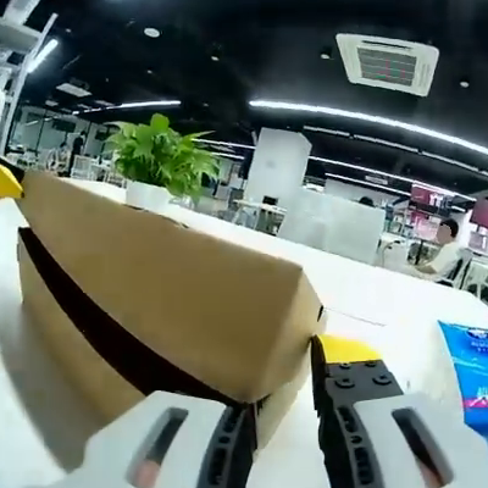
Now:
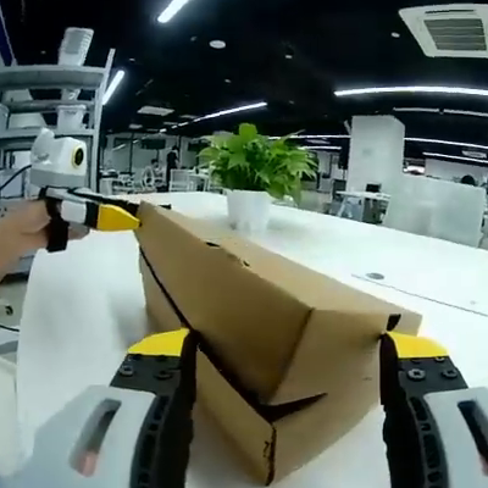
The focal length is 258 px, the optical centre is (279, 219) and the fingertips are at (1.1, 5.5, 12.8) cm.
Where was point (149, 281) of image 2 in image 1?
[28, 270]
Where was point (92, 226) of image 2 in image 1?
out of view
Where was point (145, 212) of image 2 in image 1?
[35, 178]
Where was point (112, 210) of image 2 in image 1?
[0, 171]
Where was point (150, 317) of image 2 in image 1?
[28, 314]
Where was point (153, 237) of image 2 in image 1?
[47, 208]
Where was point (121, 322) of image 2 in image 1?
out of view
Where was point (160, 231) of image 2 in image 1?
[59, 200]
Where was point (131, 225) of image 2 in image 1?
[13, 193]
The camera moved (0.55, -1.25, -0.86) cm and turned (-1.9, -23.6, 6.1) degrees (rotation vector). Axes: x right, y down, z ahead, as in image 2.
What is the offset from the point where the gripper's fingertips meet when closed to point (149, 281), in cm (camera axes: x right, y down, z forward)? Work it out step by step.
In image 1: (28, 270)
Lens distortion: too large to triangulate
Estimated depth ≈ 23.5 cm
Right of the camera ≈ -13.4 cm
Down from the camera ≈ 6.4 cm
Offset = (right, down, depth) - fingertips = (-13.4, 6.4, 23.5) - (1.1, 5.5, 12.8) = (-14.5, 0.9, 10.7) cm
Is that point where the fingertips would close? no
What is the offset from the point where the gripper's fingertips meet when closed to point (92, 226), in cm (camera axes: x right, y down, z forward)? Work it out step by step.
In image 1: out of view, so can't triangulate
Estimated depth ≈ 21.9 cm
Right of the camera ≈ -19.8 cm
Down from the camera ≈ 0.8 cm
Offset = (right, down, depth) - fingertips = (-19.8, 0.8, 21.9) - (1.1, 5.5, 12.8) = (-20.9, -4.7, 9.1) cm
Is that point where the fingertips would close? no
